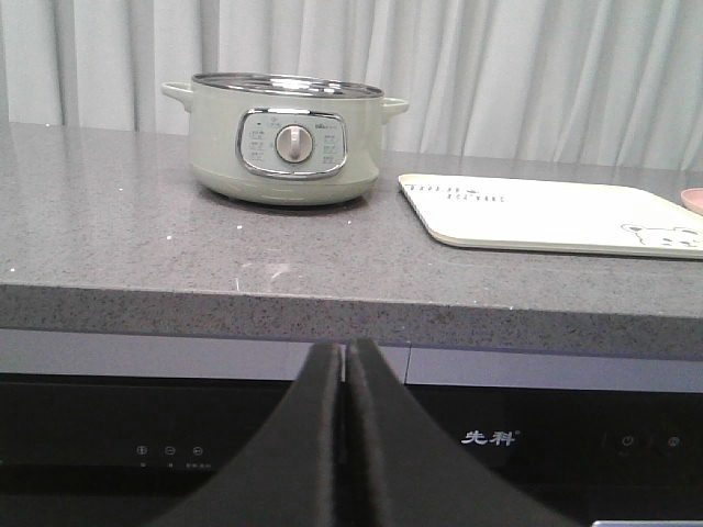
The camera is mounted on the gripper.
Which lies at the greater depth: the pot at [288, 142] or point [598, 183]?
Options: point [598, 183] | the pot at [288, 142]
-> point [598, 183]
